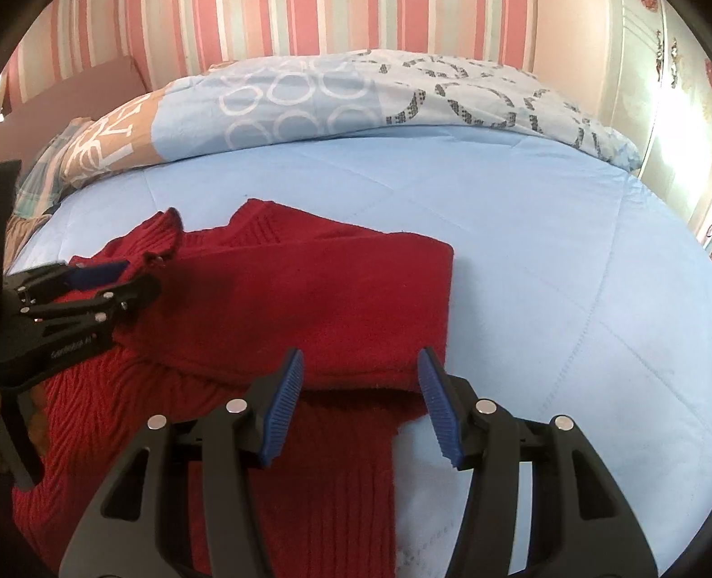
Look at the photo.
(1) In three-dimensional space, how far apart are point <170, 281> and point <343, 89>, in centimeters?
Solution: 43 centimeters.
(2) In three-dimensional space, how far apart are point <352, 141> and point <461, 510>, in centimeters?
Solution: 51 centimeters.
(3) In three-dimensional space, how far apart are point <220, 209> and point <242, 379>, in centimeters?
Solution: 24 centimeters.
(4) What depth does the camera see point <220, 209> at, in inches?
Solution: 12 inches.
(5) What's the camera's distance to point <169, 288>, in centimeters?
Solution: 19 centimeters.
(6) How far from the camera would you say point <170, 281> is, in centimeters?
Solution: 19 centimeters.
